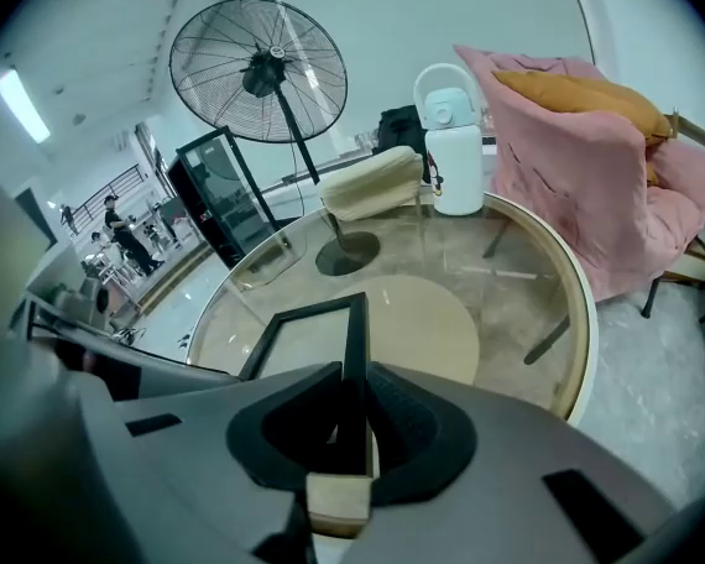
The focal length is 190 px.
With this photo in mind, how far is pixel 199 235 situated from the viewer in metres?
2.67

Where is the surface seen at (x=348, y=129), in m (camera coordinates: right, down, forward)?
(-0.038, -1.161, 1.175)

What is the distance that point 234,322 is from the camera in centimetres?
30.6

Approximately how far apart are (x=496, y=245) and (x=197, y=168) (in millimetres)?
1588

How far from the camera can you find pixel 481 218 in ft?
0.86

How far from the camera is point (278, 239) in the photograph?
474mm

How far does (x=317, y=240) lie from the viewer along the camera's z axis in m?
0.42

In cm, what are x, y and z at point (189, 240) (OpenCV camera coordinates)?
(-274.4, -66.9, 253.6)

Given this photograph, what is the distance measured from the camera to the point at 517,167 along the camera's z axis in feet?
1.18

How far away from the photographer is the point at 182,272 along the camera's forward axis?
222.5cm

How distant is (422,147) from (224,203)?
1367mm

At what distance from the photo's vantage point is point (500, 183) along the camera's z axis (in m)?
0.50

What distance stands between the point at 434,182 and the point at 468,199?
58 millimetres

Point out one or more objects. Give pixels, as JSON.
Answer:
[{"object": "standing fan", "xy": [259, 67]}]

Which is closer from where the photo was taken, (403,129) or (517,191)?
(517,191)

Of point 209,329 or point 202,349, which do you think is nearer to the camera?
point 202,349

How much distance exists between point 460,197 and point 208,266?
2835 millimetres

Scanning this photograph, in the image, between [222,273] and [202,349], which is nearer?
[202,349]
